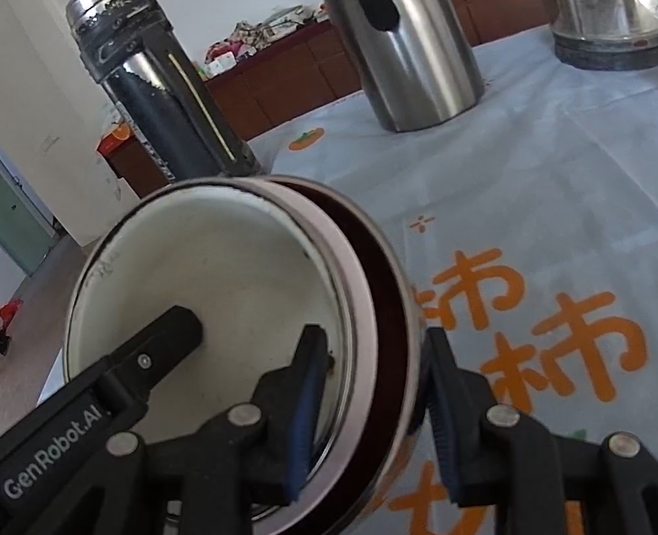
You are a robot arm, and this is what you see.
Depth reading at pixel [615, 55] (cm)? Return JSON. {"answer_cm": 29.8}
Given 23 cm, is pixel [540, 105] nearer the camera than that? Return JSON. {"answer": false}
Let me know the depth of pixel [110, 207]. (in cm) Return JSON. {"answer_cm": 324.3}
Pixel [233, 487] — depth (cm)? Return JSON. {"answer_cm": 6.2}
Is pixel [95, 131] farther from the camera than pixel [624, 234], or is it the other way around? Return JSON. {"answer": "pixel [95, 131]"}
